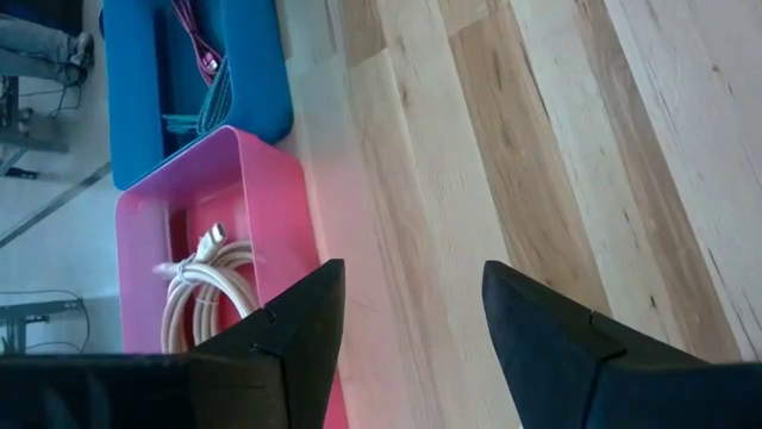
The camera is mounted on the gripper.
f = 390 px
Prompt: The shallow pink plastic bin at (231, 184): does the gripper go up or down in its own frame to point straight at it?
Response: Move down.

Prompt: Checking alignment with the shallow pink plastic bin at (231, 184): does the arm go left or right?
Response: Left, no doubt.

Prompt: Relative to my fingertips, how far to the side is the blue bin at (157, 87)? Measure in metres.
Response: About 0.262 metres to the left, I think.

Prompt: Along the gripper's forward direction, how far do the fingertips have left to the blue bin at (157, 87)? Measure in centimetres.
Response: Close to 35.0 centimetres.

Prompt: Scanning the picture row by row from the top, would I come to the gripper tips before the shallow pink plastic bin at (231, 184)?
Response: Nope.

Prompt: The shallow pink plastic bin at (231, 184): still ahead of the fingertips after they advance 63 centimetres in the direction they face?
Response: Nope.

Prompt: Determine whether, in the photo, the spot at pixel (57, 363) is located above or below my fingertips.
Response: In the photo, the spot at pixel (57, 363) is below the fingertips.

